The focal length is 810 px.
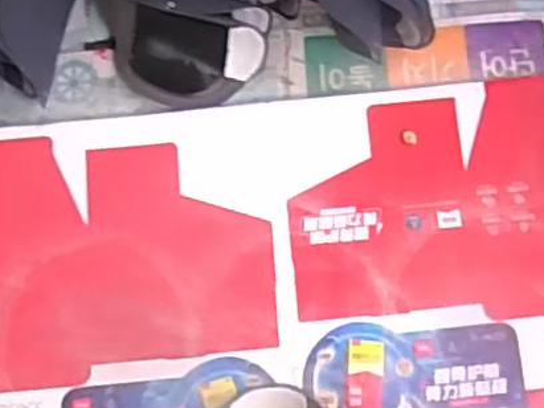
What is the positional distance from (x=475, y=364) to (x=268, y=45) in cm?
33.2

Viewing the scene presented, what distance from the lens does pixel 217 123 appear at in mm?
712

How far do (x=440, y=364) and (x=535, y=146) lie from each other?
205mm

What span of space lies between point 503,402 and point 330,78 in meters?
0.31

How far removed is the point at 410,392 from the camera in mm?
655

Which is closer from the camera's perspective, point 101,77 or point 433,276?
point 433,276

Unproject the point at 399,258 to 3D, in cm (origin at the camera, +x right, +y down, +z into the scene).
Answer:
(10.7, 4.6, 67.8)

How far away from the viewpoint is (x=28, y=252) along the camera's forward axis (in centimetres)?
71.3

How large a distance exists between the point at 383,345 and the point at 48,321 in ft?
0.91

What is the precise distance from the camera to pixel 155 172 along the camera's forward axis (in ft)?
2.33

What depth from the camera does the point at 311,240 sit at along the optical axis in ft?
2.26

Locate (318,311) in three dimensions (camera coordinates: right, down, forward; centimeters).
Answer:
(3.9, 8.9, 67.4)

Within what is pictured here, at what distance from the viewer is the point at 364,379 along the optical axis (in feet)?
2.16

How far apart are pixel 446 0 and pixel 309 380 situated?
360 mm

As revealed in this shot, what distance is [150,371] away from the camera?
2.229 ft

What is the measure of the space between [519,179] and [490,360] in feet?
0.51

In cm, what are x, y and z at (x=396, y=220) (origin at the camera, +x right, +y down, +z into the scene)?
(10.6, 1.4, 68.4)

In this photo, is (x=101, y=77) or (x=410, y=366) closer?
(x=410, y=366)

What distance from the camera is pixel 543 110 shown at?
0.69 metres

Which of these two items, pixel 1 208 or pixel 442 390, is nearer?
pixel 442 390

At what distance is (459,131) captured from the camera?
2.278 ft
